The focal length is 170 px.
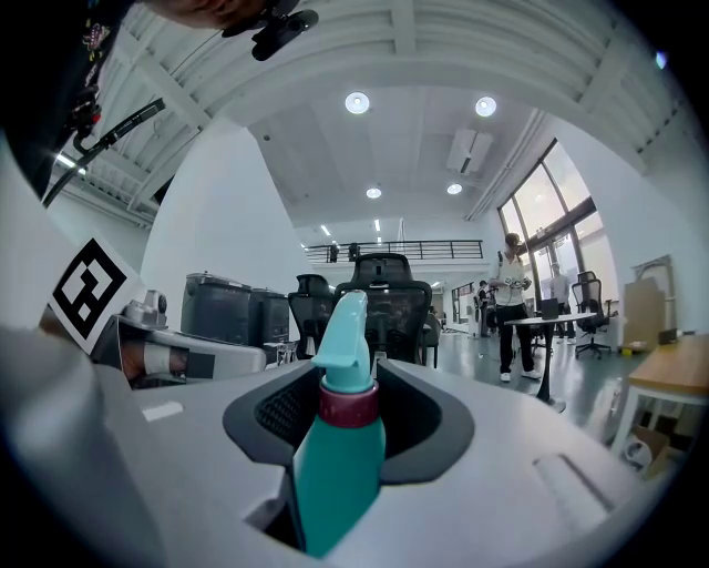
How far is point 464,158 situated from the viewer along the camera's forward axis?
328.9cm

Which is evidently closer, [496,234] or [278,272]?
[278,272]

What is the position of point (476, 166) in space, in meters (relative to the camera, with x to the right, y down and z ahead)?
(3.426, -3.158, 3.523)

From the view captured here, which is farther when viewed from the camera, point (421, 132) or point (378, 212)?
point (378, 212)

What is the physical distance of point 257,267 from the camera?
2.34m

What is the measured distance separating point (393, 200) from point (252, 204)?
5.17 m

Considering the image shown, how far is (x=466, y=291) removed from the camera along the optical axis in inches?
246.91

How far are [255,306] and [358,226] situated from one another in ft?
20.51

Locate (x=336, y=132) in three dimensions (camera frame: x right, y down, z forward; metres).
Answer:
(-0.487, -4.026, 3.692)

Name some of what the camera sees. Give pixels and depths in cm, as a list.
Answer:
- railed balcony (443, 247): 592.3 cm

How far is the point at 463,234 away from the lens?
5.77 meters

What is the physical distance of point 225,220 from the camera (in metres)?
1.78

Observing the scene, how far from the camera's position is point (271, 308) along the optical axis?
1.87 m

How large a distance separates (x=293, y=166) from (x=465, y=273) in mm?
7157

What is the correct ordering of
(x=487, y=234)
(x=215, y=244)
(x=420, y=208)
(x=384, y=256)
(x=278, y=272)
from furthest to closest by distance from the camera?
(x=420, y=208), (x=487, y=234), (x=278, y=272), (x=215, y=244), (x=384, y=256)

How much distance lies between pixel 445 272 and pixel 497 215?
270.4 centimetres

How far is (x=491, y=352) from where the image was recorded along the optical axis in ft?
8.54

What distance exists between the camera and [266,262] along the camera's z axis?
2.60 meters
